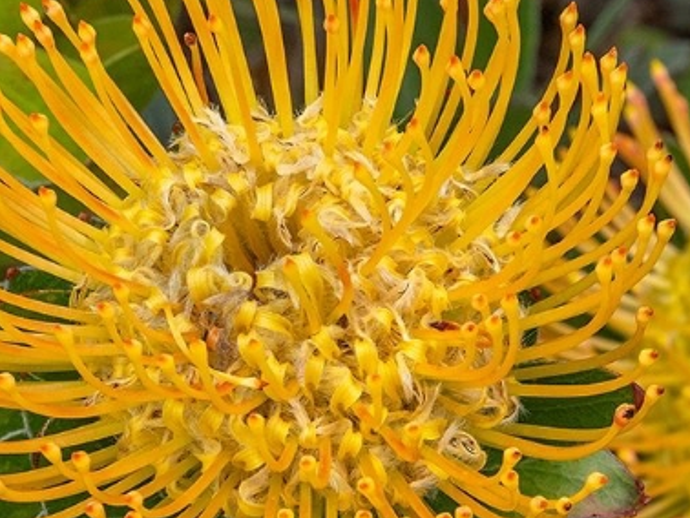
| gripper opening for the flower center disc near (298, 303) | 5.1 centimeters |
